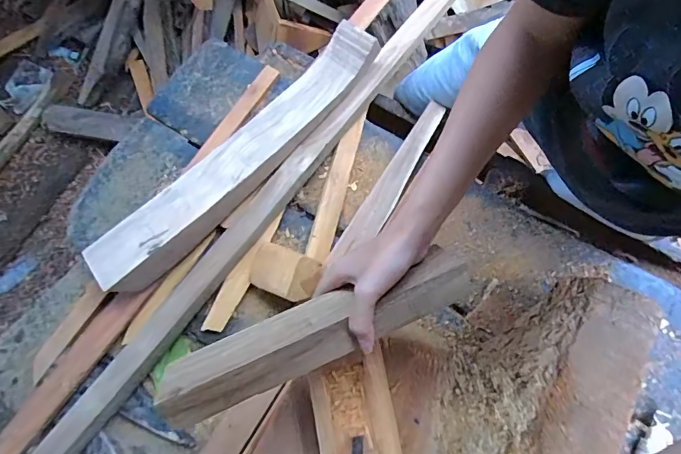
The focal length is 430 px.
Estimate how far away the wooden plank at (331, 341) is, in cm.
37.6
